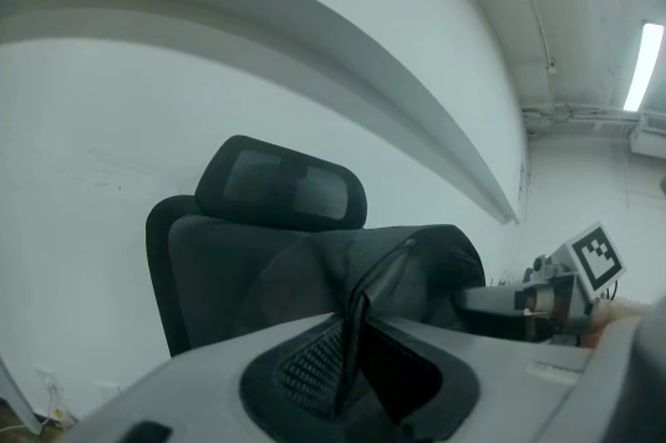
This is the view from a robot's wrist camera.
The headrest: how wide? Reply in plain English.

0.178 m or so.

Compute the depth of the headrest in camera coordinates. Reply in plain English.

0.394 m from the camera.

